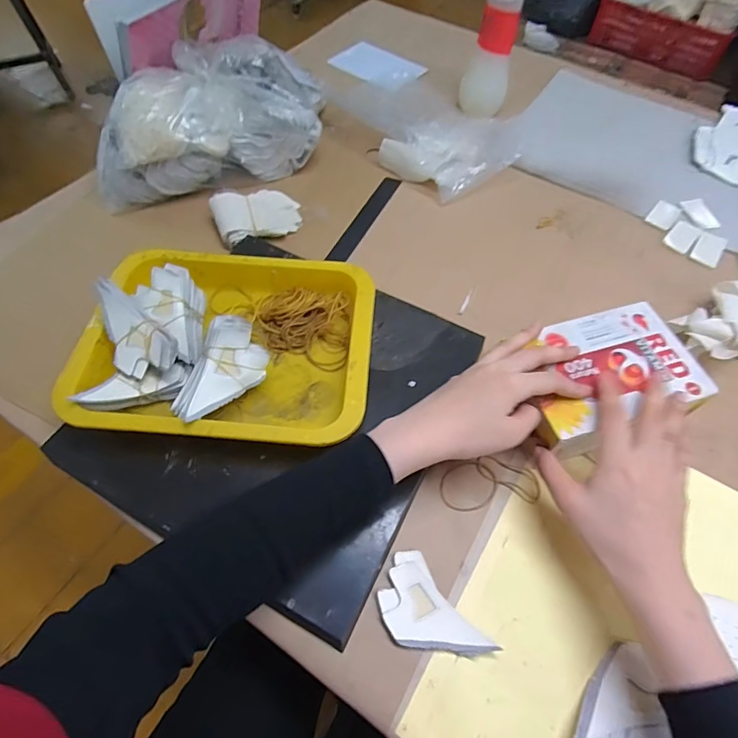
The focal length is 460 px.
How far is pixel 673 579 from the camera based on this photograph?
11.85 inches

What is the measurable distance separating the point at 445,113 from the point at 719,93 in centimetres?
177.5

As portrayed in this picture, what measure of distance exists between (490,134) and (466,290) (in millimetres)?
258

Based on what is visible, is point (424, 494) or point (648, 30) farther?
point (648, 30)

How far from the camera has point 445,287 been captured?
52.8cm

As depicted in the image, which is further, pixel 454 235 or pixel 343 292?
pixel 454 235

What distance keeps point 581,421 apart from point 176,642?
330 mm

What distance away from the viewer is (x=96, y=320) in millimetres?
408

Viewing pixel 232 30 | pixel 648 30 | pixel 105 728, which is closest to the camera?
pixel 105 728

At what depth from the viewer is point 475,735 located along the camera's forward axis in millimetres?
316

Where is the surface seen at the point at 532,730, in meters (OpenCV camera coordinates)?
(0.114, 0.252, 0.319)

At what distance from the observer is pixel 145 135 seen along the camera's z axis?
0.515 meters

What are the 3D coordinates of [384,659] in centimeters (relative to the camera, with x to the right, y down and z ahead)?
(1.2, 21.6, 34.0)

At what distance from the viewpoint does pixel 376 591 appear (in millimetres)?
359

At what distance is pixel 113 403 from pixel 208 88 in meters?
0.388

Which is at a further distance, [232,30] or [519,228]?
[232,30]

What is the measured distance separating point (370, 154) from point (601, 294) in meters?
0.359

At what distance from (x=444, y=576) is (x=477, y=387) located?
6.18 inches

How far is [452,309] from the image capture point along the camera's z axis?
51.3 centimetres

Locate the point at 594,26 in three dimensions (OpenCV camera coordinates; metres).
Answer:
(0.934, -1.420, 1.892)

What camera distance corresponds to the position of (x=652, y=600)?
0.298 metres

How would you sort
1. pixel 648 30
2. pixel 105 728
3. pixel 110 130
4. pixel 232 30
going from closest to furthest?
pixel 105 728
pixel 110 130
pixel 232 30
pixel 648 30

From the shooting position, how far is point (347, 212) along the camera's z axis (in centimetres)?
58.0
